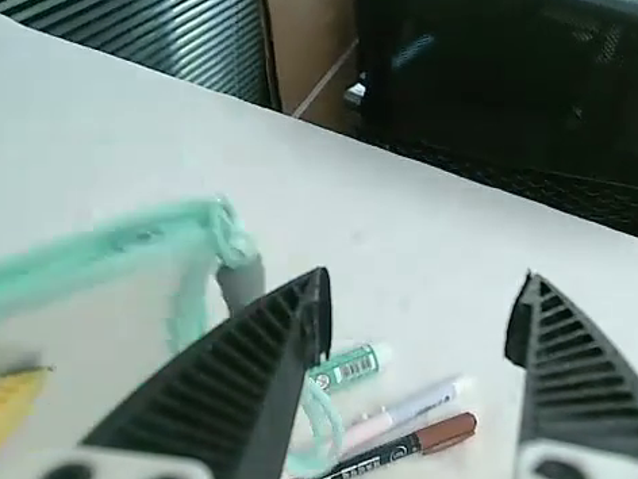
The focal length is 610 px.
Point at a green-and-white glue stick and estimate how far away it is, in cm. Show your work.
Position in the image: (360, 363)
Edge pixels: (344, 350), (358, 381)
Span in the image = √((358 - 344)² + (381 - 350)²) = 34 px
True span ≈ 2.1 cm
Distance = focal length × true span / span in the image = 610 × 2.1 / 34 = 37.7 cm
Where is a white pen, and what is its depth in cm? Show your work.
Position in the image: (429, 398)
Edge pixels: (343, 443), (467, 378)
Span in the image = √((467 - 343)² + (443 - 378)²) = 140 px
True span ≈ 9.5 cm
Distance = focal length × true span / span in the image = 610 × 9.5 / 140 = 41.4 cm
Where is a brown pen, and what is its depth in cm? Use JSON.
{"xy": [448, 432], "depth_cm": 37.1}
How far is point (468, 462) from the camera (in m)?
0.369
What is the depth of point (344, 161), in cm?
56.8
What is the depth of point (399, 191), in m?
0.547
